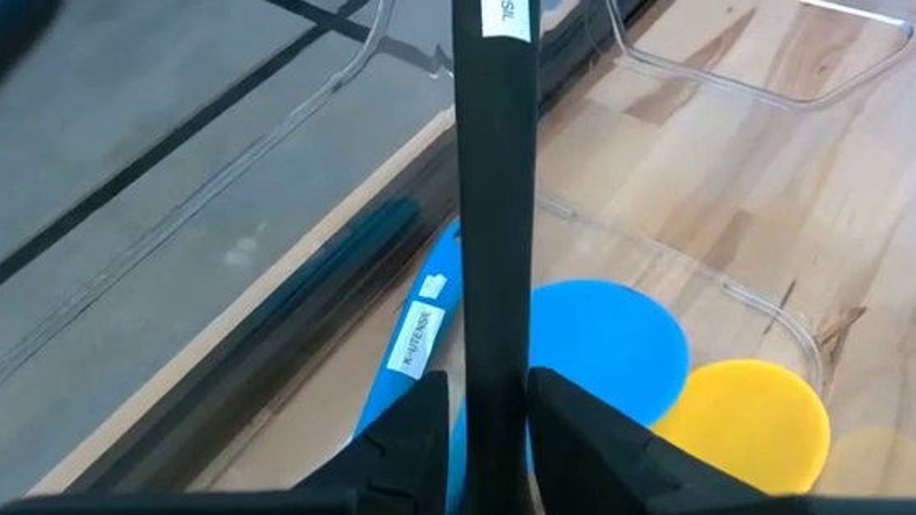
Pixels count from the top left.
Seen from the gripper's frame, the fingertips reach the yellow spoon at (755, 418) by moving eight centimetres to the right, three centimetres down and four centimetres forward.
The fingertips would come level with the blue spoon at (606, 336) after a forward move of five centimetres.
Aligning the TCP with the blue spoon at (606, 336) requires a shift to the right.
